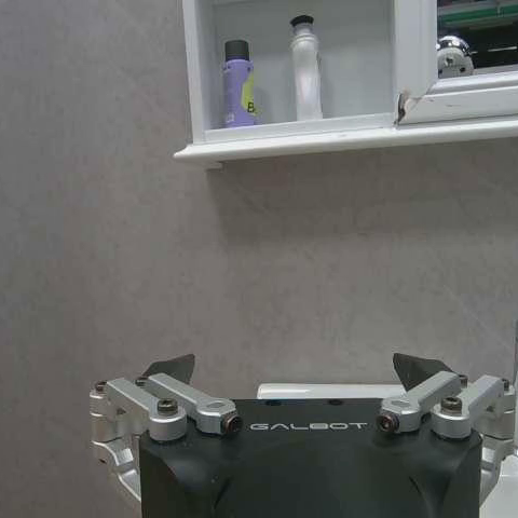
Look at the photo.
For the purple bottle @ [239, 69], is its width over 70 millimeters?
Nope
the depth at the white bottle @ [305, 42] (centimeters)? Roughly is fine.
58
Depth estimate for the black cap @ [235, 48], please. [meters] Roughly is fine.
0.58
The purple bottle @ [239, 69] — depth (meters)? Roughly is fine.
0.59
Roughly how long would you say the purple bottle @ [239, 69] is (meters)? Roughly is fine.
0.12
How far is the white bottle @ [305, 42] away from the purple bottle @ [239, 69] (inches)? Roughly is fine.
4
